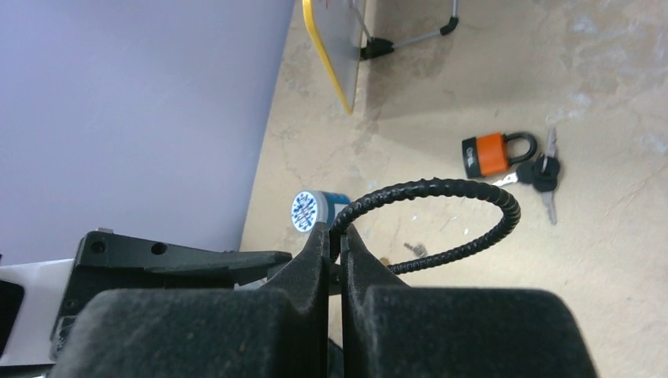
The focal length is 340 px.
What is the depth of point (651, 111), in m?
0.287
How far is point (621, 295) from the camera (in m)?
0.289
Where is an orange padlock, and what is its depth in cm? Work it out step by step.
Position in the image: (488, 161)
Edge pixels: (496, 133), (504, 171)
Size in pixels = √((504 - 496)² + (171 - 133)²) = 39 px
Actual size ≈ 4.1 cm
Distance from the camera = focal length × actual size / size in pixels = 340 × 4.1 / 39 = 35.7 cm
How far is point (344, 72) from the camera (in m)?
0.401
